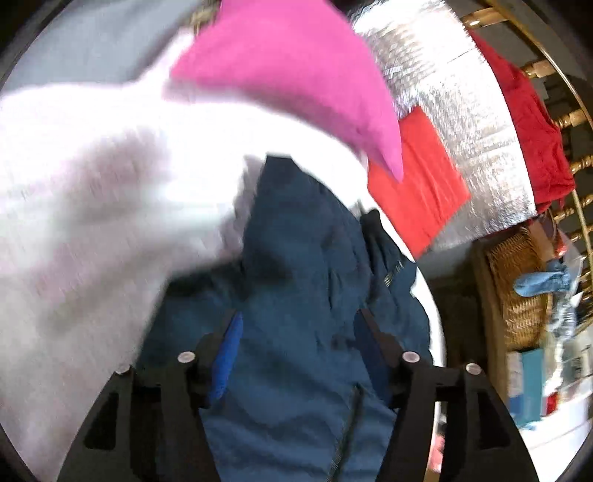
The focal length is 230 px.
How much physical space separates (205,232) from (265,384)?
0.15 metres

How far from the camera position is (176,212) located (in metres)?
0.19

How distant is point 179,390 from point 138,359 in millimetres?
108

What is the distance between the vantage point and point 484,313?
1.999 ft

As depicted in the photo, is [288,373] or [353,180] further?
[353,180]

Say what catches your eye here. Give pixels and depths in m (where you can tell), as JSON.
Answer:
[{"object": "silvery quilted sheet", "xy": [463, 111], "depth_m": 0.521}, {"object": "dark blue garment", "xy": [296, 259], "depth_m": 0.199}, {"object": "white bed sheet", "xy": [92, 185]}, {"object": "wicker basket", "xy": [522, 318]}, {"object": "folded red cloth", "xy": [415, 178], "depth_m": 0.647}, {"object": "pink cloth", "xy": [289, 74], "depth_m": 0.207}]

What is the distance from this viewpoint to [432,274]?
1084 millimetres

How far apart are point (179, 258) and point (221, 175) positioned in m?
0.12

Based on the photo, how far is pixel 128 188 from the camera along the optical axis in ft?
0.53

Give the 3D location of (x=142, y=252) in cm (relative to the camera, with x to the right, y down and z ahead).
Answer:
(-12.8, -0.1, 15.9)

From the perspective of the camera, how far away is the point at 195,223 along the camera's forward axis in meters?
0.20

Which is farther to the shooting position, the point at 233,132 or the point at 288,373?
the point at 233,132

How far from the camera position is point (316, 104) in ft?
0.84

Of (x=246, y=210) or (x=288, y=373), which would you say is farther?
(x=246, y=210)

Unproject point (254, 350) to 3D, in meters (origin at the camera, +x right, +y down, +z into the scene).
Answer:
(-0.037, 0.085, 0.184)

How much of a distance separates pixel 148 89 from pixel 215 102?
11.1 centimetres

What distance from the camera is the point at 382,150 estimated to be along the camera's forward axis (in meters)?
0.36

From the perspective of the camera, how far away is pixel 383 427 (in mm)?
266
